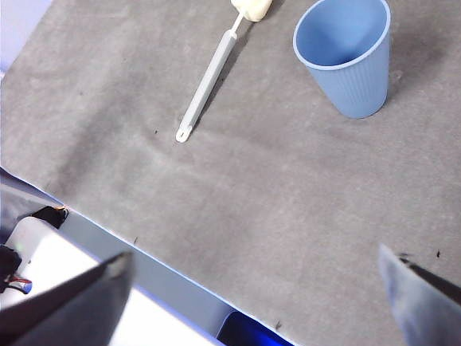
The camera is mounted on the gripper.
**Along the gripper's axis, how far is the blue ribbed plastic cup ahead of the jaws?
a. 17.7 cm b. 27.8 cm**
b

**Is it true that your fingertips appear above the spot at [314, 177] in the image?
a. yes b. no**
b

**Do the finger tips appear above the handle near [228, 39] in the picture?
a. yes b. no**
b

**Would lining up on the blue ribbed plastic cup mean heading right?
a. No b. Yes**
b

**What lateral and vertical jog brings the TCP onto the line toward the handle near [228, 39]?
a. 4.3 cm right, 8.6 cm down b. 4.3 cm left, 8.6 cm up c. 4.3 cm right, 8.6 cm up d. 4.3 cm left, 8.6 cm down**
b

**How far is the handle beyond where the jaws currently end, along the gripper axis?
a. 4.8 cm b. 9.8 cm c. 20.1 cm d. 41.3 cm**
d

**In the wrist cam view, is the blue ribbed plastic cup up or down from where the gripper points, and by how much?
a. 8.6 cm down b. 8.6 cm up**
b

